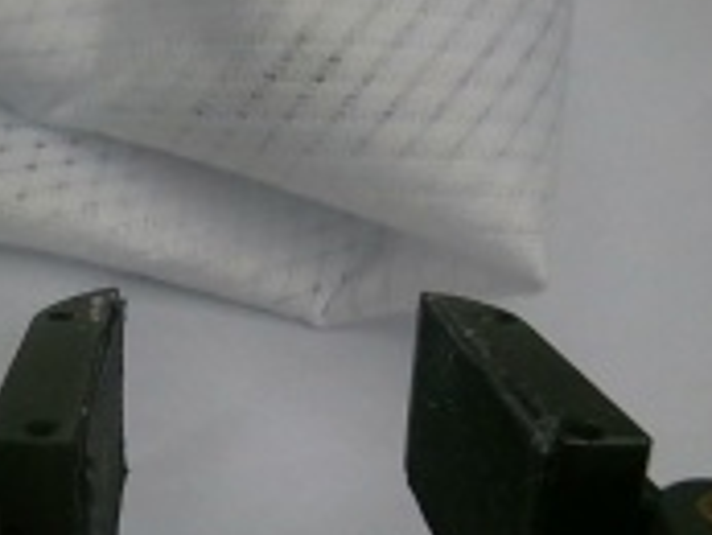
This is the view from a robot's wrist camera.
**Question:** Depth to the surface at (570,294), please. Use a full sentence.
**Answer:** Seen from the camera, the surface at (570,294) lies at a depth of 204 millimeters.

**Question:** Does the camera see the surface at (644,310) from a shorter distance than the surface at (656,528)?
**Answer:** No

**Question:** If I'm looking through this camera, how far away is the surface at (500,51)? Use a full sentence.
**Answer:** From the look of it, the surface at (500,51) is 162 millimeters from the camera.

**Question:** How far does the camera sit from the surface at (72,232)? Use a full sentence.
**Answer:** The camera sees the surface at (72,232) at a depth of 157 millimeters.

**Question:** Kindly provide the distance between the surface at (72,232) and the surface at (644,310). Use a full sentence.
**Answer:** Measured in 3D, the distance from the surface at (72,232) to the surface at (644,310) is 125 millimeters.

